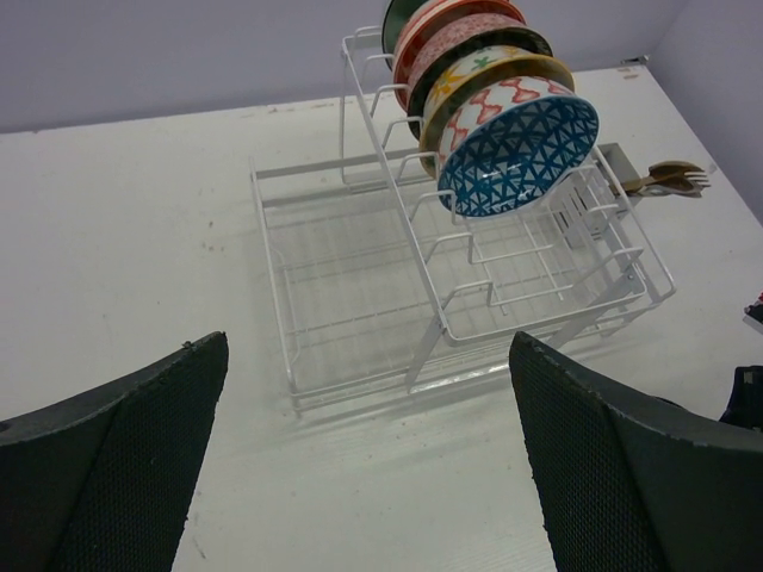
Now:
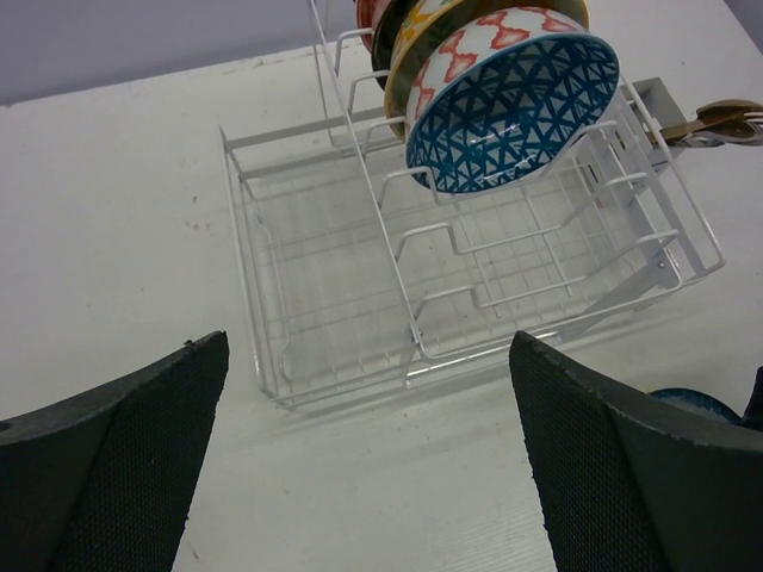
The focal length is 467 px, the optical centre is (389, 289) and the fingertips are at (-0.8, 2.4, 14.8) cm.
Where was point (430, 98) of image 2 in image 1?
[465, 135]
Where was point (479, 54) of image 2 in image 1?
[504, 105]
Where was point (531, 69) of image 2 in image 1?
[529, 123]
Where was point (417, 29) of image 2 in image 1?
[453, 86]
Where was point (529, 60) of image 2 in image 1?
[529, 116]
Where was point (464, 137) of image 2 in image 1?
[475, 173]
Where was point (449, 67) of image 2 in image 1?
[480, 114]
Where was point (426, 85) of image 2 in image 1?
[460, 126]
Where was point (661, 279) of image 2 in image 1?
[630, 288]
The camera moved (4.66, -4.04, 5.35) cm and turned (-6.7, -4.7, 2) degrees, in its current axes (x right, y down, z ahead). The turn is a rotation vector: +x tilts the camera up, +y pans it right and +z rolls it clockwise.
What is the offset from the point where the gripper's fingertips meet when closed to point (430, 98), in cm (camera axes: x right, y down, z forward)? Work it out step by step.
Same point in image 1: (465, 135)
Lens distortion: small
Without the rotation = (465, 135) rotated by (6.7, 4.7, -2) degrees = (503, 65)
Disparity in x = 503 - 430 = 73 px
Pixels from centre = 503 - 389 = 114 px
Depth = (focal length * move right - pixels from centre * move ahead) / disparity = (467 * 4.66 - 114 * 5.35) / 73 = (2176.22 - 609.9) / 73 = 1566.32 / 73 = 21.5 cm
Right of the camera = (x - centre x) * depth / focal length = (430 - 389) * 21.5 / 467 = 1.9 cm
Down from the camera = (y - centre y) * depth / focal length = (98 - 289) * 21.5 / 467 = -8.8 cm
Offset = (right, down, depth) - fingertips = (1.9, -8.8, 21.5) - (-0.8, 2.4, 14.8) = (2.7, -11.2, 6.7) cm
Between the fingers? no
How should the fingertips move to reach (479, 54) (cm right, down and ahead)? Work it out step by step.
Same point in image 1: (504, 105)
Lens distortion: small
Without the rotation = (504, 105) rotated by (6.7, 4.7, -2) degrees = (545, 28)
Disparity in x = 545 - 479 = 66 px
Pixels from centre = 545 - 389 = 156 px
Depth = (focal length * move right - pixels from centre * move ahead) / disparity = (467 * 4.66 - 156 * 5.35) / 66 = (2176.22 - 834.6) / 66 = 1341.62 / 66 = 20.3 cm
Right of the camera ≈ 4.0 cm
Down from the camera ≈ -10.4 cm
Offset = (right, down, depth) - fingertips = (4.0, -10.4, 20.3) - (-0.8, 2.4, 14.8) = (4.8, -12.8, 5.5) cm
Between the fingers? no
